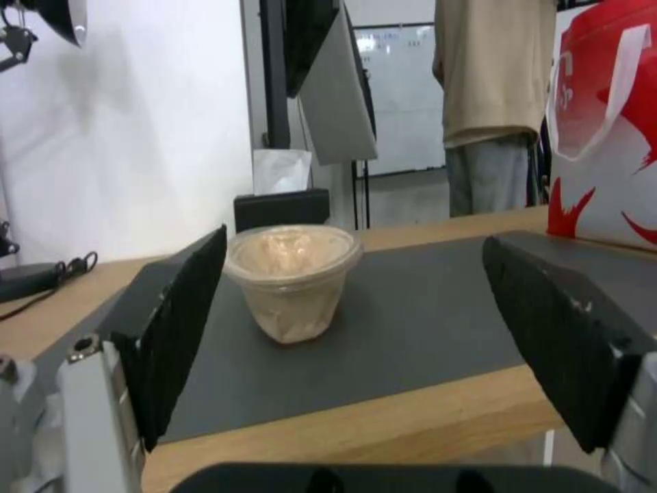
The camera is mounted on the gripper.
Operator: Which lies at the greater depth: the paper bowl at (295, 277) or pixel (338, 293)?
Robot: pixel (338, 293)
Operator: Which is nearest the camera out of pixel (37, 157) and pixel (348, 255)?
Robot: pixel (348, 255)
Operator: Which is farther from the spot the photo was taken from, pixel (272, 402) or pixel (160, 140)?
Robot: pixel (160, 140)
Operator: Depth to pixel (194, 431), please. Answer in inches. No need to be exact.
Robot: roughly 9 inches
